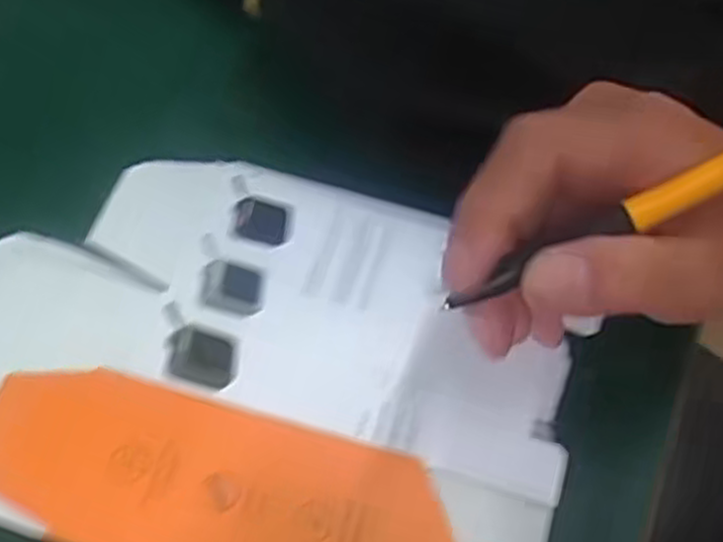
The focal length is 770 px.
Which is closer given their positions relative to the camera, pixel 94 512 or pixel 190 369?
pixel 94 512

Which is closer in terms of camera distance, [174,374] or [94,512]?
[94,512]

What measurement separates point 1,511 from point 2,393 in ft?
0.14

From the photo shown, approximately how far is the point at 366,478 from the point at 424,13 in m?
0.28

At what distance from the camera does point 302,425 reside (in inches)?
10.22

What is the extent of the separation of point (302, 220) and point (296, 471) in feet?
0.33

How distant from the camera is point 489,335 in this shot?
230mm

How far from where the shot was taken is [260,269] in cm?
29.2

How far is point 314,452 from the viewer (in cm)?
25.5

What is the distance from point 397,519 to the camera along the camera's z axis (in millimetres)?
246

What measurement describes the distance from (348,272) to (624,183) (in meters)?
0.11

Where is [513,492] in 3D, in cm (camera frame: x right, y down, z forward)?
(5.0, 7.4, 25.4)

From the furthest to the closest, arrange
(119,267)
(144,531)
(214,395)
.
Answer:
(119,267), (214,395), (144,531)

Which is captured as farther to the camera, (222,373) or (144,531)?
(222,373)

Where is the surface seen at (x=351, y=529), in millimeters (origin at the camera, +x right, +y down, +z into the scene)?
(-3, 84, 243)

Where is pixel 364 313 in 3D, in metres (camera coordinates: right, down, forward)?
(0.001, 0.016, 0.284)

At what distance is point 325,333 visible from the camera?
0.28 metres

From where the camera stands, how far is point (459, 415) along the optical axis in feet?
0.87

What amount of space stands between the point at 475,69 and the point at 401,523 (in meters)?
0.30

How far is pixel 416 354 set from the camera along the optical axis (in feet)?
0.91

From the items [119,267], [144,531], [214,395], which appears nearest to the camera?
[144,531]

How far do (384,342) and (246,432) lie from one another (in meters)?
0.06

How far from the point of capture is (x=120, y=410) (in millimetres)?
259
